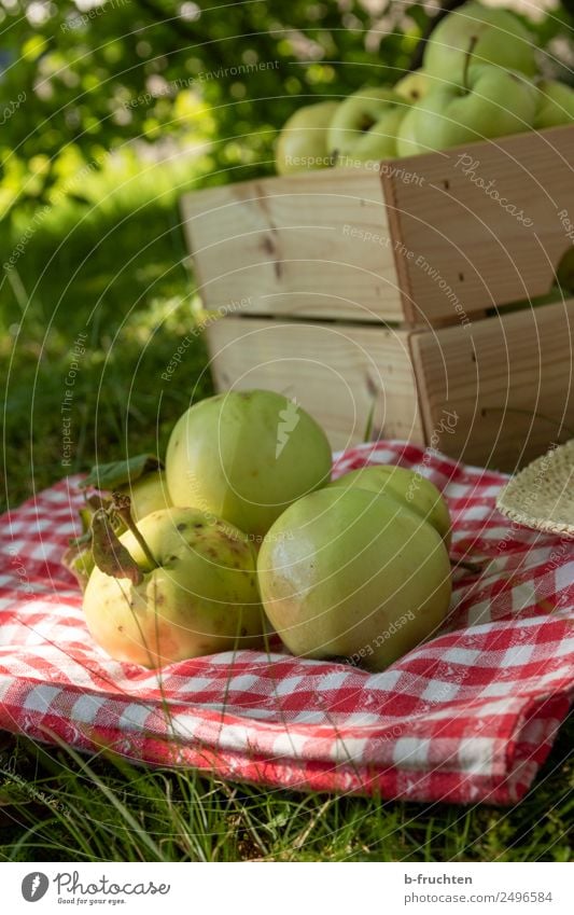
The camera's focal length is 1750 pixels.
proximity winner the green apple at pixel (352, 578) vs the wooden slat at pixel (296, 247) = the green apple
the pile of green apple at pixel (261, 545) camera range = 0.770 meters
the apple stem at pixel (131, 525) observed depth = 0.739 meters
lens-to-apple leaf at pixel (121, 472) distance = 0.834 meters
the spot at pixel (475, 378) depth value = 0.949 meters
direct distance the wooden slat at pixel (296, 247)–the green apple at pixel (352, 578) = 0.356 meters
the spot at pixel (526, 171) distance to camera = 0.946 meters
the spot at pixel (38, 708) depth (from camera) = 0.720 meters
